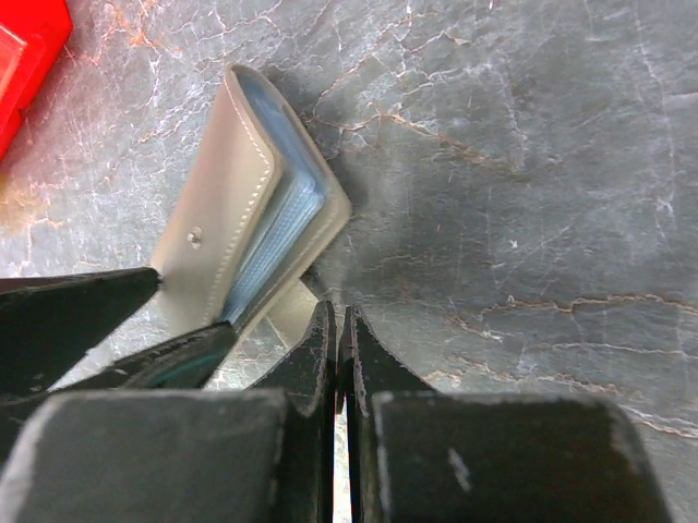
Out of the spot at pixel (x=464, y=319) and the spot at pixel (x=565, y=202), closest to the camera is the spot at pixel (x=565, y=202).
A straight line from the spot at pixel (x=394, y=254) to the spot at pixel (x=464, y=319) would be 1.3 in long.
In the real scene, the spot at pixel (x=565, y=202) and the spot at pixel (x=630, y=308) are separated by 1.3 in, point to point.
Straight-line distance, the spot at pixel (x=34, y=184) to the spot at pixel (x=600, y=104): 15.6 in.
